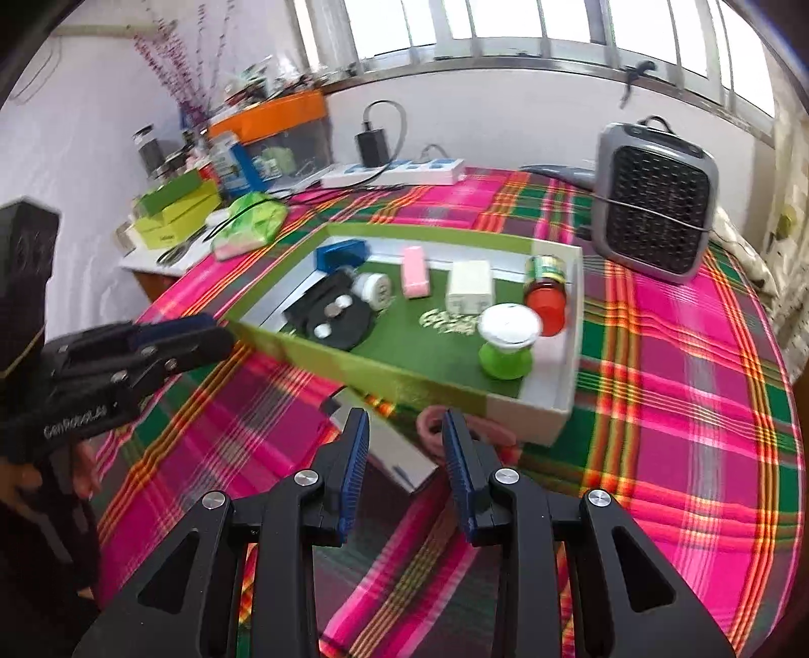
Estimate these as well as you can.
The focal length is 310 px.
**Question:** Suppose someone mistakenly exchanged the positions of the grey heater and the white block at (470, 286). Would the white block at (470, 286) end up on the left or right of the grey heater from this camera's view?
**Answer:** right

**Question:** Which way, leftward or rightward in the camera's view, must the grey heater be slid to knock into the white block at (470, 286)?
**Answer:** leftward

